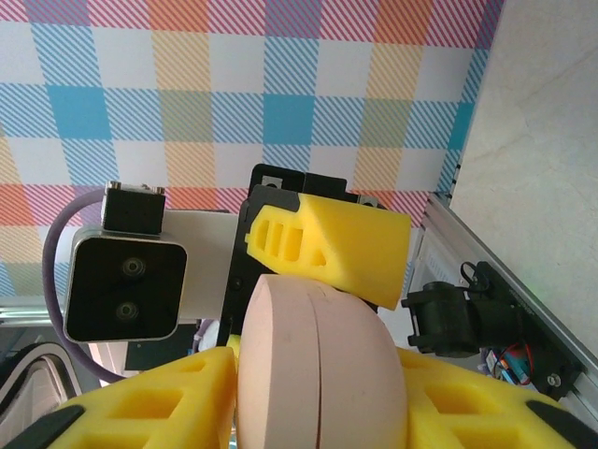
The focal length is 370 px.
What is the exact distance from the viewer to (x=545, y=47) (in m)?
0.441

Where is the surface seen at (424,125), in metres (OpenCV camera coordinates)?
(0.238, -0.183, 0.669)

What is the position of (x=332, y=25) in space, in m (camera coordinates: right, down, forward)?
(0.059, -0.315, 0.575)

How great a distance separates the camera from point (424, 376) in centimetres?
7.2

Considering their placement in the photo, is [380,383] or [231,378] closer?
[380,383]

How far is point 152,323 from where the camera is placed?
0.493 ft

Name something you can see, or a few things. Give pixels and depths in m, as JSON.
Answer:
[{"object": "case", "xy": [319, 365], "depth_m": 0.061}]

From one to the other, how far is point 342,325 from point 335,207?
0.140ft

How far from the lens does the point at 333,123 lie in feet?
2.136

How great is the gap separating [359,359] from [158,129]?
65.0 cm

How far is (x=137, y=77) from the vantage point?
1.933ft

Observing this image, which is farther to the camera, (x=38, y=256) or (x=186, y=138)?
(x=38, y=256)

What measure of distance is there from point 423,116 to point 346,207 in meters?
0.627

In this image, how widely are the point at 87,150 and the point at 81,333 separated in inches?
23.61

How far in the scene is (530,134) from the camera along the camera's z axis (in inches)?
18.28

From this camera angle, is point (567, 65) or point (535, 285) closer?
point (567, 65)

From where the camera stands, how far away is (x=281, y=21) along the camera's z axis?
567 millimetres

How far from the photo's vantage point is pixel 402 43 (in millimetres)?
597
